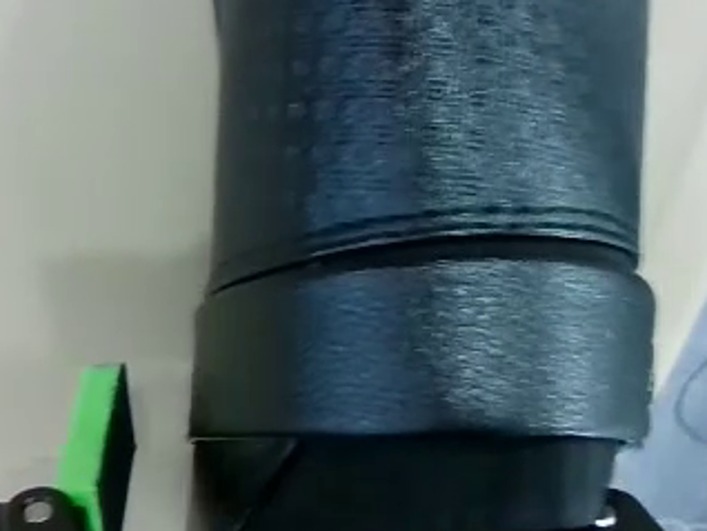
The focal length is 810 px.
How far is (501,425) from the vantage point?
0.311 feet

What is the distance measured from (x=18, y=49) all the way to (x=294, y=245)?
0.264 ft

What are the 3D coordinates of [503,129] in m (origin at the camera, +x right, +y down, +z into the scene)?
(0.020, -0.017, 0.103)

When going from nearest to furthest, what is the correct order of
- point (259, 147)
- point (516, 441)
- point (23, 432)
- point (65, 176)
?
point (516, 441)
point (259, 147)
point (65, 176)
point (23, 432)

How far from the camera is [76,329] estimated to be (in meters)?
0.180

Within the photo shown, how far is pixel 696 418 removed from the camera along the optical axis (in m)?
1.585

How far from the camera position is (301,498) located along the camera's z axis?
0.324 feet

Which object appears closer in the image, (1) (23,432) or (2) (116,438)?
(2) (116,438)

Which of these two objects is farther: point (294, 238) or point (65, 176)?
point (65, 176)

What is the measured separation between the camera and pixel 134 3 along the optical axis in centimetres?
14.9

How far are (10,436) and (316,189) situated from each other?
129 millimetres

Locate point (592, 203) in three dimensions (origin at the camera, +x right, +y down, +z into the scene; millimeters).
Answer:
(33, -8, 107)

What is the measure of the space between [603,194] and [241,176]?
5.4 centimetres

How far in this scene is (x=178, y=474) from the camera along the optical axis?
207mm

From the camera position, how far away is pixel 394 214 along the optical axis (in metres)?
0.103

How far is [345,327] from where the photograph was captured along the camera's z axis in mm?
102

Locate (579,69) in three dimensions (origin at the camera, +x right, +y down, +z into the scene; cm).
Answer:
(3.3, -2.7, 11.0)

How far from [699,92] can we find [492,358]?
0.422 ft

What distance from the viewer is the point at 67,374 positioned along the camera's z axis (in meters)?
0.186

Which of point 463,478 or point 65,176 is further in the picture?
point 65,176

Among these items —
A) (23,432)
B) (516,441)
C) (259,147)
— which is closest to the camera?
(516,441)

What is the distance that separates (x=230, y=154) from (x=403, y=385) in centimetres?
5.0
